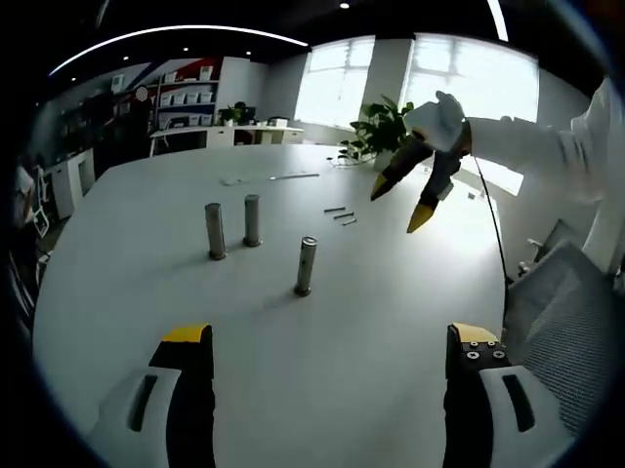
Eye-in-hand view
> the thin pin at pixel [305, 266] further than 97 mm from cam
Yes.
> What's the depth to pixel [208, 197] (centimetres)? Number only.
36.2
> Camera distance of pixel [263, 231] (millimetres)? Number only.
296
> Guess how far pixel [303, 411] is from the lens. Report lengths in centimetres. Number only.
10.8
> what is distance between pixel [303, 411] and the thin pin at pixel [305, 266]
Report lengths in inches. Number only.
5.0
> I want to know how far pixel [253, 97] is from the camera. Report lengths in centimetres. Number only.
422.2
